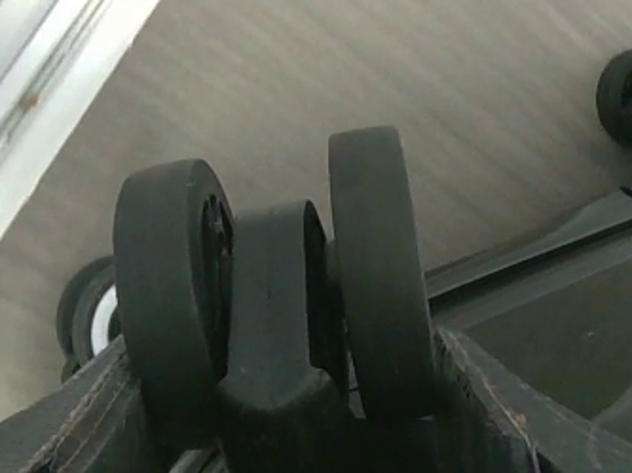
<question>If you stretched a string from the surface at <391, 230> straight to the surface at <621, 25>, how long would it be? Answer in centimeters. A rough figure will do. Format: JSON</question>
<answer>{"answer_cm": 33}</answer>
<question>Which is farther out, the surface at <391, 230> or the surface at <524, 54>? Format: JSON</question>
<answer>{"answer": "surface at <524, 54>"}</answer>
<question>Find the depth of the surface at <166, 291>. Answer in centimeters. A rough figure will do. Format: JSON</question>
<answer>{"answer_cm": 12}</answer>
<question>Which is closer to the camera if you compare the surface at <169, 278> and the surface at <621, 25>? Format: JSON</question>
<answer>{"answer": "surface at <169, 278>"}</answer>
